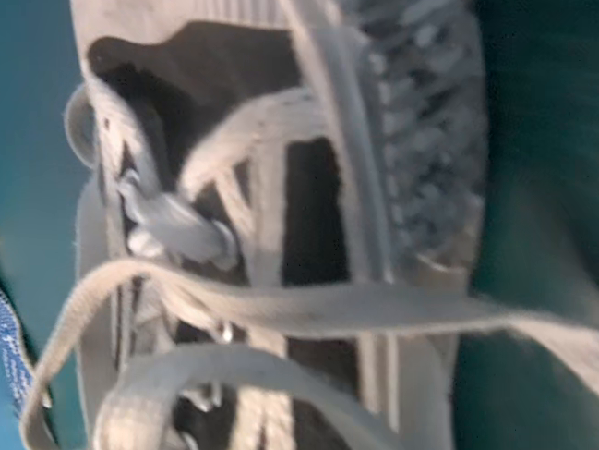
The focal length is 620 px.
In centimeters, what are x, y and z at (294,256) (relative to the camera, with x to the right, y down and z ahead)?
(-0.2, 0.4, 10.6)

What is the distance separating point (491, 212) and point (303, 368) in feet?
0.15

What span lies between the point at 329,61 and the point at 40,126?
0.780ft

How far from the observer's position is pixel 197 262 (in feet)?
0.38

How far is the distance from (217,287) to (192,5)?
0.04 meters

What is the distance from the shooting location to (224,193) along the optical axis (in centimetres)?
10.7

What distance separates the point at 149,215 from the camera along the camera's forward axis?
0.393 ft

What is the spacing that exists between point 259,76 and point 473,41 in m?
0.04

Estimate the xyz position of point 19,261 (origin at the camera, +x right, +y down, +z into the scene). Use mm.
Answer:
(-206, 26, 430)

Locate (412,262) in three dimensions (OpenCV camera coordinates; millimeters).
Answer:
(17, 5, 113)

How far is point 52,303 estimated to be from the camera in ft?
1.29

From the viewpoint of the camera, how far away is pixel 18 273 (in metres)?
0.45

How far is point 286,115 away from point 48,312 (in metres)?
0.37

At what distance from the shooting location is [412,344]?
122 mm

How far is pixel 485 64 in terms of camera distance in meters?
0.12

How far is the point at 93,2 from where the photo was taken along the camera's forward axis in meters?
0.13

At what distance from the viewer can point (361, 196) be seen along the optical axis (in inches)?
4.08
